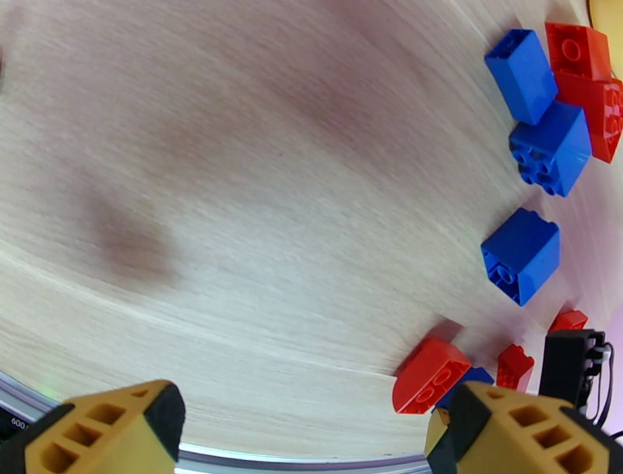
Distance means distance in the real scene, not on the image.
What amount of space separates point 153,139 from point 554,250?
195mm

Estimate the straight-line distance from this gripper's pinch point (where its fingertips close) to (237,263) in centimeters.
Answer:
6.1

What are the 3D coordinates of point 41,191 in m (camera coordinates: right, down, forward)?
(-0.099, -0.019, 0.084)

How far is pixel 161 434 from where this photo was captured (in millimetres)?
73

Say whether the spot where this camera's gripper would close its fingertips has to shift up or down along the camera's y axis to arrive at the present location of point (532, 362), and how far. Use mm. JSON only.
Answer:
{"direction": "down", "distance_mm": 54}

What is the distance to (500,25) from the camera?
107 mm

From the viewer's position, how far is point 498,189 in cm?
14.9

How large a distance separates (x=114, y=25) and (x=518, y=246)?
201mm

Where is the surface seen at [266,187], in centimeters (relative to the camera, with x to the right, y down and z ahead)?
(-1.7, -2.0, 11.3)

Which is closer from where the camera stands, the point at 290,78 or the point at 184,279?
the point at 290,78

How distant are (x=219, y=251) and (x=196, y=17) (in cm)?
8.4

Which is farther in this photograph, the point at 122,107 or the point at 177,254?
the point at 177,254

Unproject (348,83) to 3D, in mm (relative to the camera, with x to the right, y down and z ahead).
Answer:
(12, -56, 104)

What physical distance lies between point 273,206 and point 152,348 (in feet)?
0.276

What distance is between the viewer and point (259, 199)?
0.114 meters

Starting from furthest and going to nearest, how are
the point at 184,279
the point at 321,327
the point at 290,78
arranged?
the point at 321,327, the point at 184,279, the point at 290,78

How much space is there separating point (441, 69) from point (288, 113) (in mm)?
67

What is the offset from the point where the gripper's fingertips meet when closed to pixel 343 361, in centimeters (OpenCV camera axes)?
(1.4, 1.4, 7.7)

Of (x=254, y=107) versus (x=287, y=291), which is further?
(x=287, y=291)

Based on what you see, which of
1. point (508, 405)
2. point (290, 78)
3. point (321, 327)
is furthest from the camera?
point (321, 327)

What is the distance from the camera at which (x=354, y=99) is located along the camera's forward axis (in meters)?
0.108

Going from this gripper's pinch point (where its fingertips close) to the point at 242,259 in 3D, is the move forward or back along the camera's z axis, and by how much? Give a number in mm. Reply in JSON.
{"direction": "forward", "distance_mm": 32}

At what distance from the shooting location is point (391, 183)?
0.419 feet

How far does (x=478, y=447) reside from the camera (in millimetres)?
68

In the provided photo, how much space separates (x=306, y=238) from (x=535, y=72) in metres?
0.132

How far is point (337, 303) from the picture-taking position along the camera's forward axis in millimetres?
147

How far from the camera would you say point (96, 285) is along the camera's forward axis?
0.350 feet
